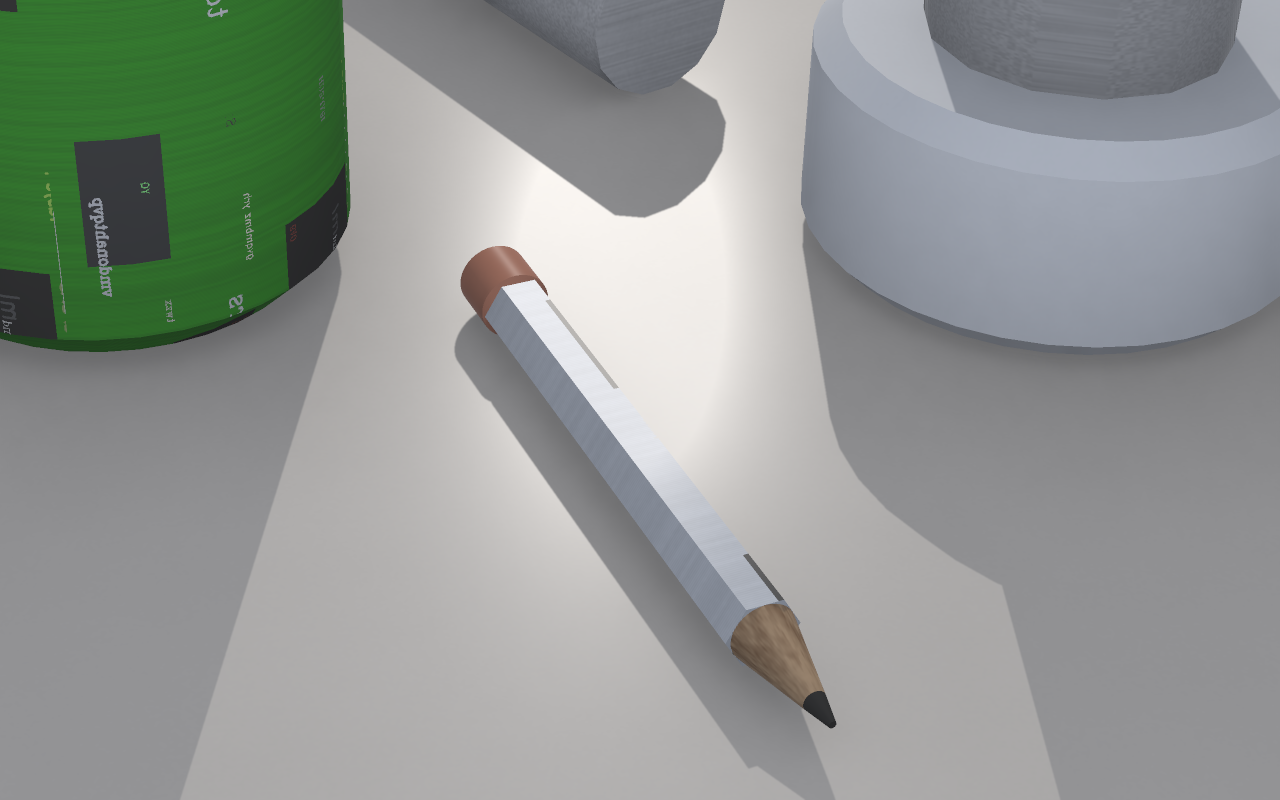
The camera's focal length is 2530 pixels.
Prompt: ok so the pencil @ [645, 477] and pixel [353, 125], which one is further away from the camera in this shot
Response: Pixel [353, 125].

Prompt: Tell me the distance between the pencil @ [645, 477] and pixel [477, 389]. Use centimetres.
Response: 4.1 cm.

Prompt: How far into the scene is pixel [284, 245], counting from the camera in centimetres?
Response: 35.6 cm.

